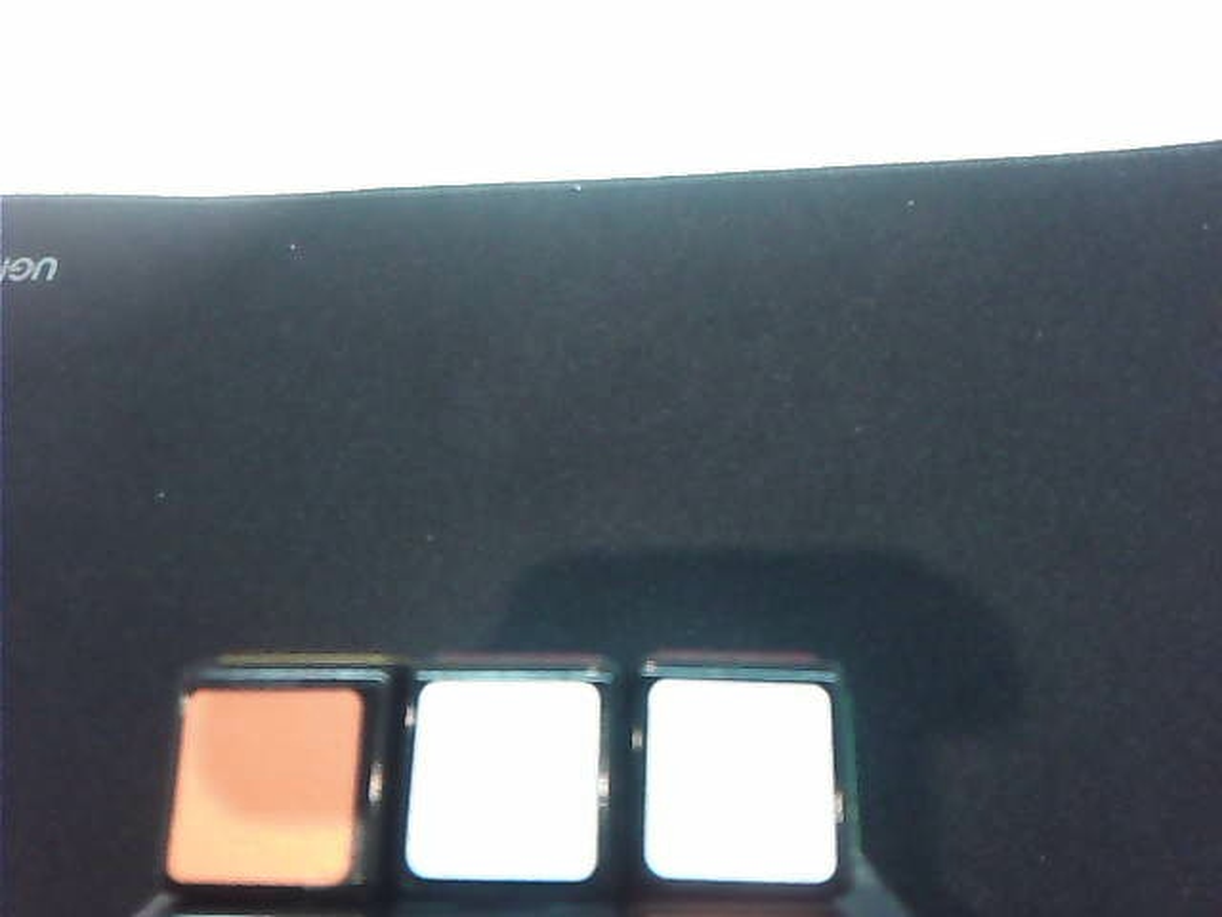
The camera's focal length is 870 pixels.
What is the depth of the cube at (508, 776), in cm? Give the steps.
Real size ≈ 2.0 cm
Edge pixels: (409, 776), (606, 776)
Apparent size = 606 - 409 = 197 px
Distance from the camera = focal length · real size / apparent size = 870 · 2.0 / 197 = 8.8 cm
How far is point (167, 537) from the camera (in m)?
0.172
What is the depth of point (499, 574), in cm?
15.6
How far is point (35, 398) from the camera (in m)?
0.192
